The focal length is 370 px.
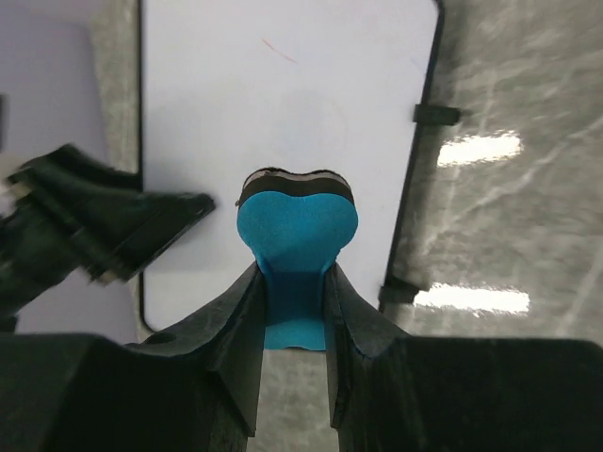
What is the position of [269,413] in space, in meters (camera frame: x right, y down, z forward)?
(-0.051, 0.246, 0.477)

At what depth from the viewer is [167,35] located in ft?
0.804

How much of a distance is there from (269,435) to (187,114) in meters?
0.418

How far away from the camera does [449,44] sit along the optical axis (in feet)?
0.920

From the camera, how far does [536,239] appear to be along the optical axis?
263 millimetres

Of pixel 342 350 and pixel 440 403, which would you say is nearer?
pixel 440 403

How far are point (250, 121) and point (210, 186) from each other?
0.207 feet

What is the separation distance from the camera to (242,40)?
247 millimetres

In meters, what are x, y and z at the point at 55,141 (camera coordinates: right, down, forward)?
(-0.428, -0.139, 0.617)

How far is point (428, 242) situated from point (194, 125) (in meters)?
0.209

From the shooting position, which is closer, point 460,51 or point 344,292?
point 344,292

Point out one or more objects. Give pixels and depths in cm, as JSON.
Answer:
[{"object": "black-framed white whiteboard", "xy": [283, 104], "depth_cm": 26.8}, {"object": "blue bone-shaped eraser", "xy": [296, 221], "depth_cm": 11.6}]

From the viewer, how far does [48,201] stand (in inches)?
9.42

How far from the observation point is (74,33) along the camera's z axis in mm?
645

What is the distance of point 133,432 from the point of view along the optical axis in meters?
0.045

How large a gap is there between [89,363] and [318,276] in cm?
9.7

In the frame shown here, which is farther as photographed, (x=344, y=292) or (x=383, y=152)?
(x=383, y=152)

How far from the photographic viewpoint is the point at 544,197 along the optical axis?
25.6 centimetres
